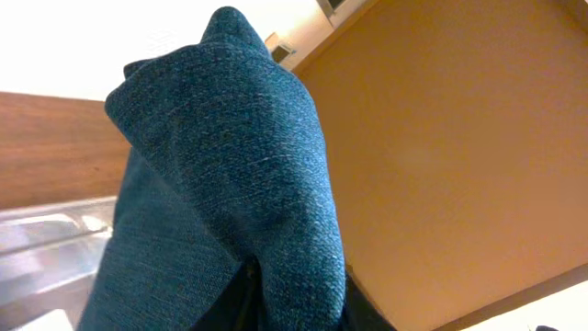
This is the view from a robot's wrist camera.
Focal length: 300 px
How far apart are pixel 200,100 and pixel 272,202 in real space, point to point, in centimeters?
3.7 centimeters.
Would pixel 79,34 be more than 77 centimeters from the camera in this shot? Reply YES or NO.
NO.
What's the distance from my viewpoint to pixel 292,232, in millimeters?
76 millimeters.
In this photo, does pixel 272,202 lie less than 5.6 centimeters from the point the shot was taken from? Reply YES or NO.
NO.
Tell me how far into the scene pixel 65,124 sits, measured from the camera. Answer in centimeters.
39.8 centimeters.
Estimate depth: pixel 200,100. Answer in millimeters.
88 millimeters.
